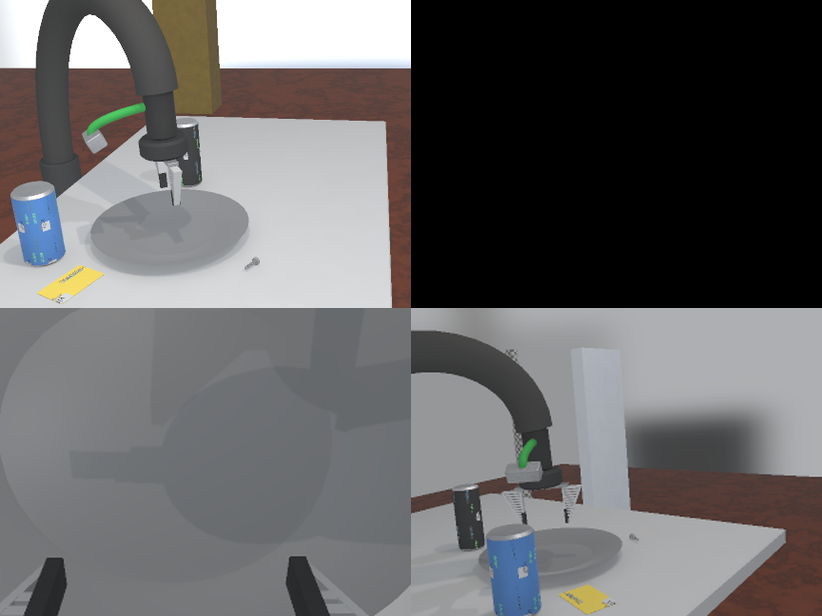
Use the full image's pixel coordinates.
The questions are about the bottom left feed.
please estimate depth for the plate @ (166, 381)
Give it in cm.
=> 17.4cm
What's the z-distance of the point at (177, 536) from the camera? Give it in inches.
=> 8.6in
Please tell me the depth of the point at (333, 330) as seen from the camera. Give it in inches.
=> 6.4in
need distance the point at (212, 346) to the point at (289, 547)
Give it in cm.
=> 11.3cm
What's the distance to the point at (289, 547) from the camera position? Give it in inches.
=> 8.7in
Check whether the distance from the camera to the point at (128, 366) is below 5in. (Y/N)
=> N
